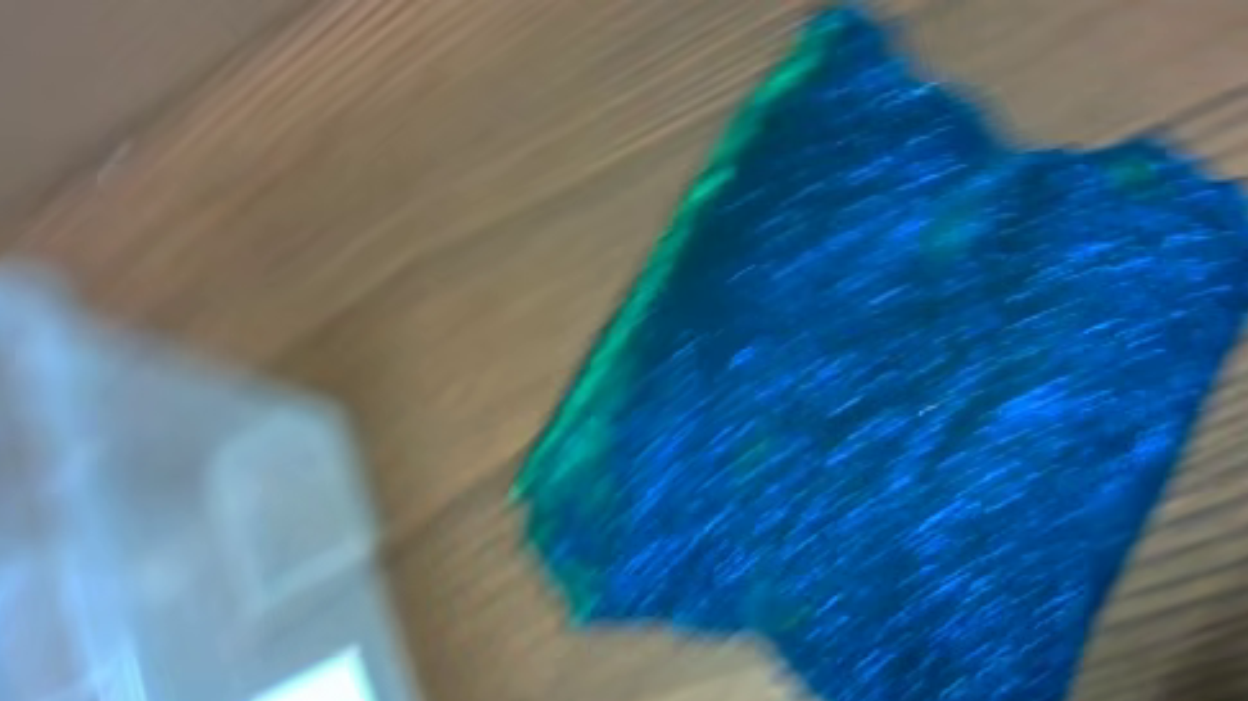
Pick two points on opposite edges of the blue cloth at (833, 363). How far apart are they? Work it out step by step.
Actual size: about 19.1 cm
Endpoints: (645, 267), (1141, 520)
Size in pixels = sqrt((1141 - 645)^2 + (520 - 267)^2) = 557 px
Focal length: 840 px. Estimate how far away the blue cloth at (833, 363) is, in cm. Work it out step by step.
Depth = focal length * actual size / size in pixels = 840 * 19.1 / 557 = 28.8 cm
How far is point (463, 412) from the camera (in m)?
0.362
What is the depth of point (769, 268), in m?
0.281
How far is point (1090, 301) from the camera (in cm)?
25.5
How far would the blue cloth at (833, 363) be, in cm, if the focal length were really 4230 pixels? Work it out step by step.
Depth = focal length * actual size / size in pixels = 4230 * 19.1 / 557 = 145.1 cm
